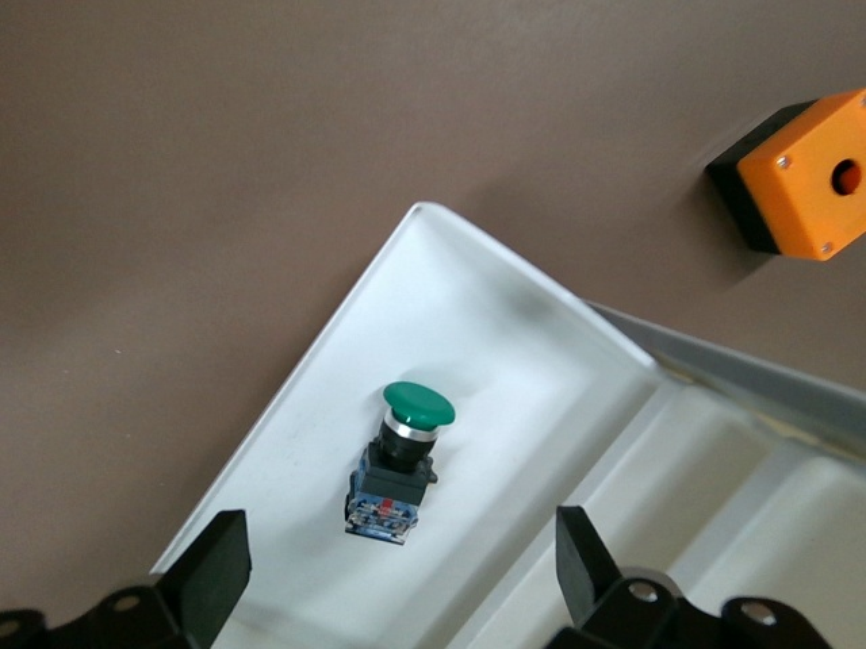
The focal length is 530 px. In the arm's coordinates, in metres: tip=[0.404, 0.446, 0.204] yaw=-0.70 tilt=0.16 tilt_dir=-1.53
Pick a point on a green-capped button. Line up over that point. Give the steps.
Green-capped button: pixel (422, 409)
Spot straight below the gripper: (391, 407)
Offset right in the picture ≈ 0.015 m
Offset up in the picture ≈ -0.001 m
Picture right, in the arm's axes = (cos(yaw), sin(yaw)) = (cos(-0.70), sin(-0.70)) = (0.765, -0.644)
Picture up, in the arm's axes = (-sin(yaw), cos(yaw)) = (0.644, 0.765)
Move = offset right · picture right + offset up · picture up = 0.015 · (0.765, -0.644) + (-0.001) · (0.644, 0.765) = (0.011, -0.010) m
Goal = tip + move = (0.404, 0.446) + (0.011, -0.010) = (0.415, 0.436) m
Distance to move = √(0.011² + (-0.010)²) = 0.015 m
Lined up before moving (within 0.02 m)? 0.015 < 0.02, so yes
